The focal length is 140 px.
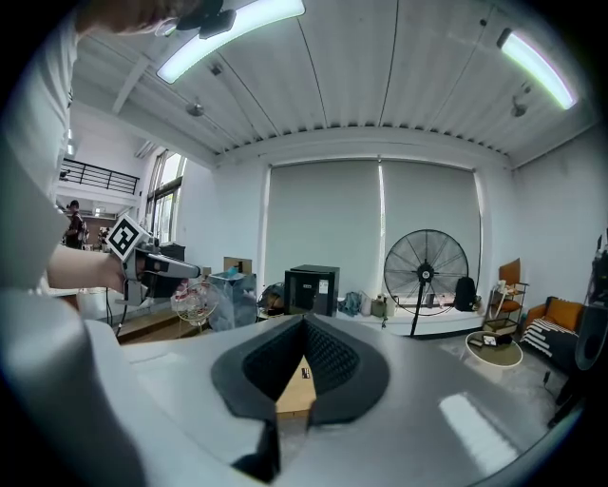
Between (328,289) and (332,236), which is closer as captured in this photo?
(328,289)

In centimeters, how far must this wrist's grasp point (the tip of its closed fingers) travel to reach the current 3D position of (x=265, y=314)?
174.6

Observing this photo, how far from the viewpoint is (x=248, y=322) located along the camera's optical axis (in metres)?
1.821

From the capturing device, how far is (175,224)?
10.510ft

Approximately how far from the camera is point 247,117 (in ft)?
4.792

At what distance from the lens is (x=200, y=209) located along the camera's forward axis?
8.145 ft

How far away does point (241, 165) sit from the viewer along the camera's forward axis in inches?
87.11

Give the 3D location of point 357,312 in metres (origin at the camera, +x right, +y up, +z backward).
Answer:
(0.705, -0.858, -1.677)

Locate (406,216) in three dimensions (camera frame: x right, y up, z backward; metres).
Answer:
(1.408, 0.391, -1.693)

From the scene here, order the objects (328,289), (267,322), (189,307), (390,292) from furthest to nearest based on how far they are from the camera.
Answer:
(189,307) → (390,292) → (328,289) → (267,322)

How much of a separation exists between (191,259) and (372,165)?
370.9 centimetres

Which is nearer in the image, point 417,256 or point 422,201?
point 417,256

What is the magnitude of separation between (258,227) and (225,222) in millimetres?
687

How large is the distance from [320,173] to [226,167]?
1.745 meters

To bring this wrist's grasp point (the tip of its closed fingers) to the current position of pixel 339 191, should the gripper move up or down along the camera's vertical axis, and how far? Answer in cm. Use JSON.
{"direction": "up", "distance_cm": 81.3}

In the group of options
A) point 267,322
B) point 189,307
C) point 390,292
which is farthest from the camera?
point 189,307

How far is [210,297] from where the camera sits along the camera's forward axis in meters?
1.678

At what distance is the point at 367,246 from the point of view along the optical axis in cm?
185.6

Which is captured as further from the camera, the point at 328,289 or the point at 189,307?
the point at 189,307

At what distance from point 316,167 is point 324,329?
2305 millimetres

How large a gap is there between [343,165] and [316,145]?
1.600 feet

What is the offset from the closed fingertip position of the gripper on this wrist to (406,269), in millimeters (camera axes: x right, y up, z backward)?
(984, -177, -1072)

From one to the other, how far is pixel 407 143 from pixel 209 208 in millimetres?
3383

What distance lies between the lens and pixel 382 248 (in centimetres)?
179.5

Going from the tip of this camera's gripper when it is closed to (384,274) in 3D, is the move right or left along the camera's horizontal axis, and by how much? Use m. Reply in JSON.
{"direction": "right", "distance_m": 0.814}

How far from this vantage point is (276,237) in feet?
7.221

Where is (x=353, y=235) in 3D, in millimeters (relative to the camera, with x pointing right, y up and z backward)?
(703, 133, -1902)
